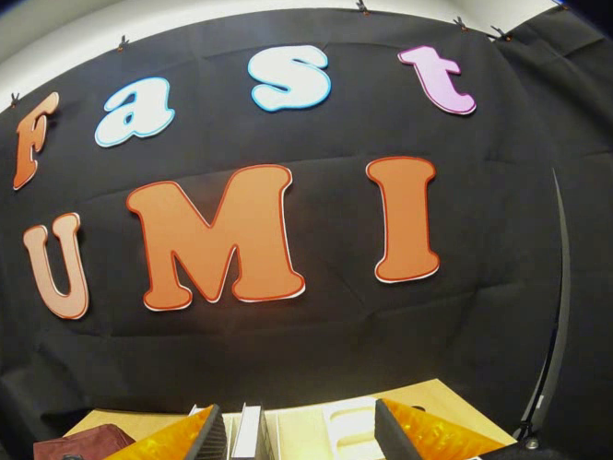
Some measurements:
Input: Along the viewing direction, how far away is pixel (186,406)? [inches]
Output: approx. 22.9 in
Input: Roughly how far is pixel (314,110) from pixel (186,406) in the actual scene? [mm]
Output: approx. 868 mm
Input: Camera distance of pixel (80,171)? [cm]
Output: approx. 55.0 cm
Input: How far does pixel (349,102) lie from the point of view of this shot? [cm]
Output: approx. 60.9 cm
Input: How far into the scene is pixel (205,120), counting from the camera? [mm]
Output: approx. 582 mm
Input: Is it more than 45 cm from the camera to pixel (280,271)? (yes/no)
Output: yes
